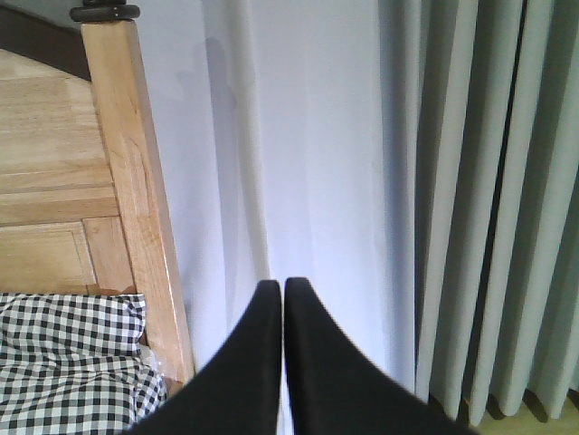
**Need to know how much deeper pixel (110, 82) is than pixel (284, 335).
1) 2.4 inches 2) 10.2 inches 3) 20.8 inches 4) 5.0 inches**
3) 20.8 inches

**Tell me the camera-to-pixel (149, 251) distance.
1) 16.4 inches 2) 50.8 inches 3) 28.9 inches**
3) 28.9 inches

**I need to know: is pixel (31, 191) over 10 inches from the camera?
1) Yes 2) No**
1) Yes

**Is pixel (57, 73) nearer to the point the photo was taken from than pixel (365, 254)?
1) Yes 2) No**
1) Yes

